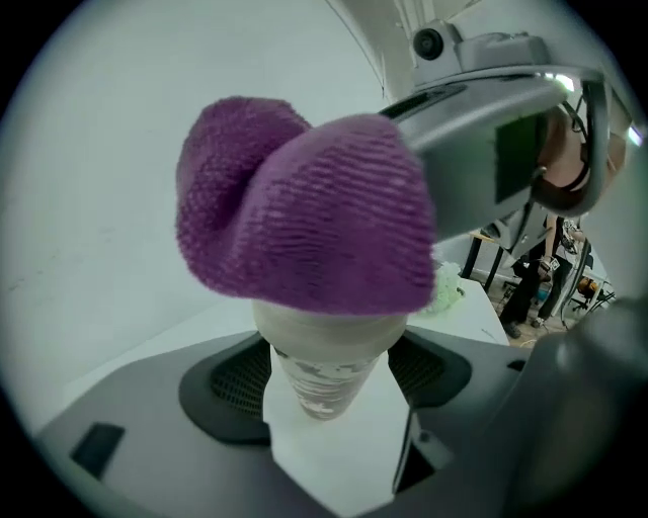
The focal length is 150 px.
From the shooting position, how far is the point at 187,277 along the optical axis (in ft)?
0.866

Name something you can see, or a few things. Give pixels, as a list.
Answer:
- purple cloth [304, 218]
- pale drink container [326, 364]

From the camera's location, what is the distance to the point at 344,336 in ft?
0.199

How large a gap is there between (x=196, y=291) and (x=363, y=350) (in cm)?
37.9

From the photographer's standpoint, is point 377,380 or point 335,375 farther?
point 377,380

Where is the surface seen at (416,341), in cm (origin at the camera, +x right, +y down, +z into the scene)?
(5.2, 4.8, 7.2)

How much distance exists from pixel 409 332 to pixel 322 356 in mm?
58

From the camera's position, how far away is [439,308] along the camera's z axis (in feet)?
0.896

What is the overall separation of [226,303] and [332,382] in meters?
0.333

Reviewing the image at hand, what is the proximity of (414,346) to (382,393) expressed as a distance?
158 mm

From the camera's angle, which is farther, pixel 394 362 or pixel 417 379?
pixel 394 362

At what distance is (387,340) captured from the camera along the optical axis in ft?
0.214

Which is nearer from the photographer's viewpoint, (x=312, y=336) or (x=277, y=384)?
(x=312, y=336)

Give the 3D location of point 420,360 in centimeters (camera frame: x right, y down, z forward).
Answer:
(5.2, 5.7, 6.6)

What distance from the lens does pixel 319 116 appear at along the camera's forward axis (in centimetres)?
48.4

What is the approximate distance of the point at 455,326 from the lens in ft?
0.789

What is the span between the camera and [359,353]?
0.206 feet

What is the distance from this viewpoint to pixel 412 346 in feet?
0.240
